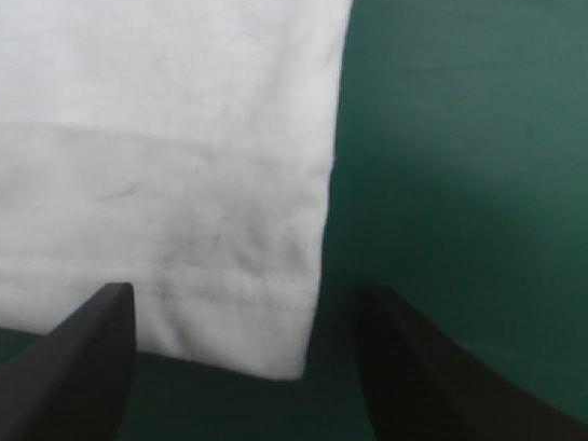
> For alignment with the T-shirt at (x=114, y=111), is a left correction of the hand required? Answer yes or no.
Yes
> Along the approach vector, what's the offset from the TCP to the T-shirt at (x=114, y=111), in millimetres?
14 mm
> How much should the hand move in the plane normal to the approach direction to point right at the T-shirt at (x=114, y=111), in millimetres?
Left: 30 mm; up: 46 mm
